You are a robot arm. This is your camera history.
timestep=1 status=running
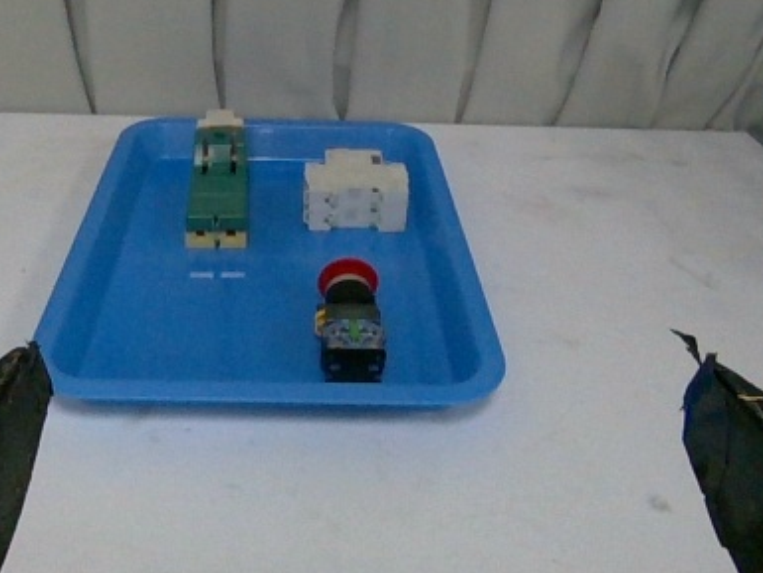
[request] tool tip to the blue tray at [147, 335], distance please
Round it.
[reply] About 16 inches.
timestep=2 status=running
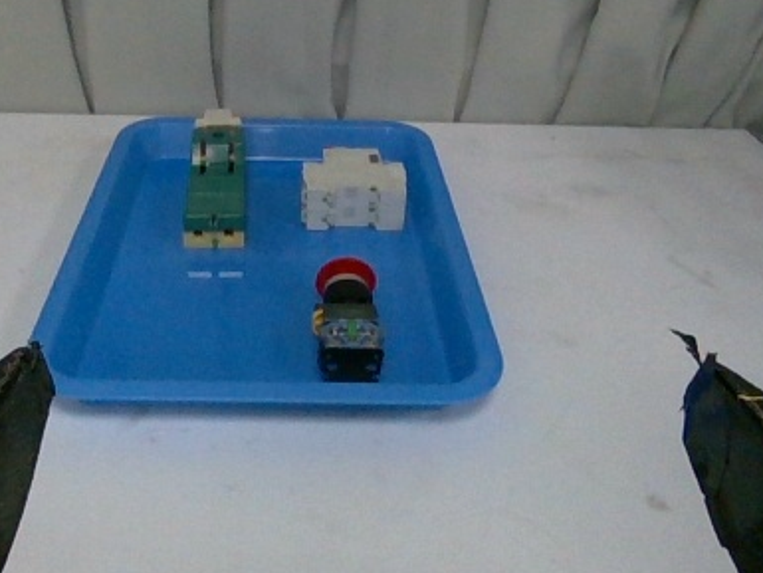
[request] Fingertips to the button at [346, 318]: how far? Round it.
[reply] About 14 inches.
